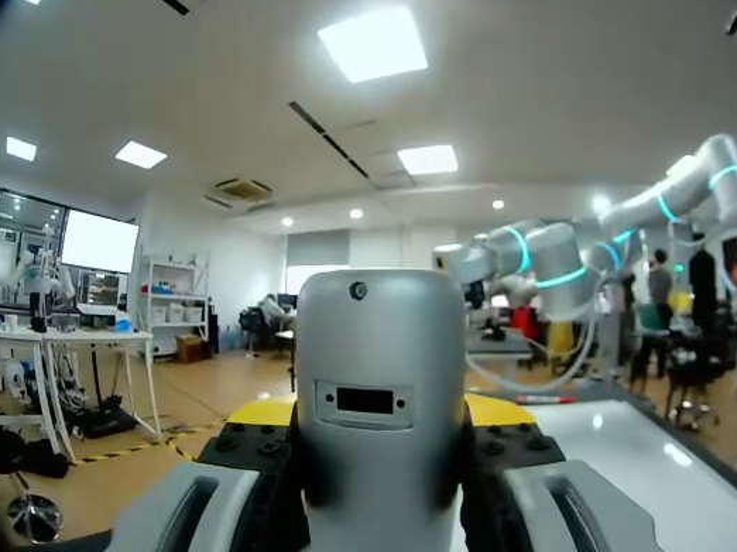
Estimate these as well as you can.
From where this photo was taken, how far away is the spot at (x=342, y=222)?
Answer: 524cm
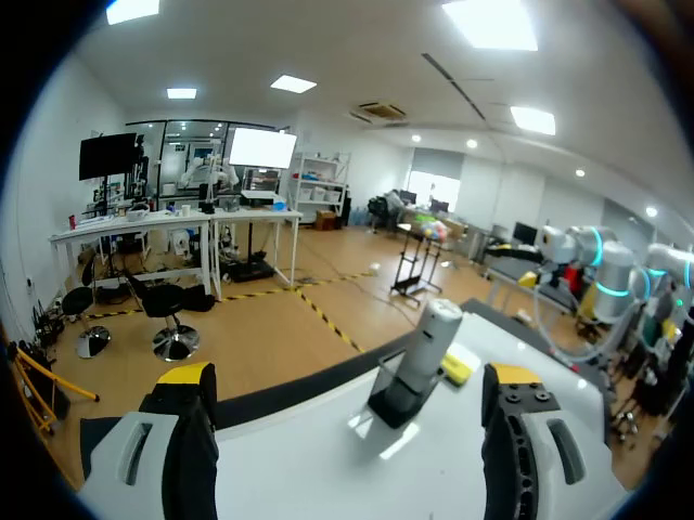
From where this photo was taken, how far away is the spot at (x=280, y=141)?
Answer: 184cm
